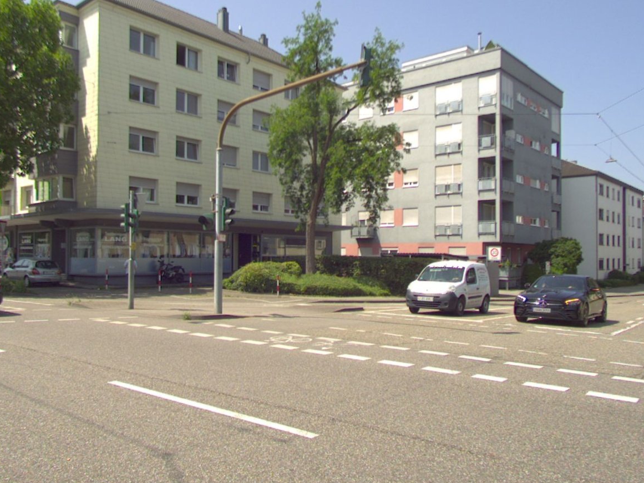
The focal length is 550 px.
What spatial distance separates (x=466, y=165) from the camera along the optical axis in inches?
1997

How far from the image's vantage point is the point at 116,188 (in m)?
30.0

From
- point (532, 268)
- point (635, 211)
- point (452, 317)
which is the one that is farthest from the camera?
point (635, 211)

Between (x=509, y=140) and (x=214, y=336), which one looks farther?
(x=509, y=140)

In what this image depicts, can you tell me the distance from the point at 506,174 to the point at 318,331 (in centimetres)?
4242

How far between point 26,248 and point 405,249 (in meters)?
33.5

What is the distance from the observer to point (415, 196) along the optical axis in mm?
53675

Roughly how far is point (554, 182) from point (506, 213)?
14.1m

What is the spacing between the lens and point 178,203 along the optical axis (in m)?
37.4

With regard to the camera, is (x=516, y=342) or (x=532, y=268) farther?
(x=532, y=268)

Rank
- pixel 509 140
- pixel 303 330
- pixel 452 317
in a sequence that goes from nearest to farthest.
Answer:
pixel 303 330 < pixel 452 317 < pixel 509 140

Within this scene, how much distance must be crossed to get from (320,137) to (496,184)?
70.4 ft

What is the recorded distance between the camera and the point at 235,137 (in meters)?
37.3

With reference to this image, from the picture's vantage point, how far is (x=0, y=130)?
2317 cm

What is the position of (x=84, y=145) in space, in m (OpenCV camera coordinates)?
(-13.40, -5.26, 30.11)

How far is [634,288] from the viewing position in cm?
6866

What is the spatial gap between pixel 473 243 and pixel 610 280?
2554cm

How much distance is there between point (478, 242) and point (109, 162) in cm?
3259

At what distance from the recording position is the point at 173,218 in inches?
1301

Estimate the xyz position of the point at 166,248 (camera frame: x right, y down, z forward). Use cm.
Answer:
(-1105, 45, 3831)

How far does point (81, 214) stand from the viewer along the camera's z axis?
30.1 meters

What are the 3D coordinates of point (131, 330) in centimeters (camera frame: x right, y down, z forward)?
(-441, 200, 1247)
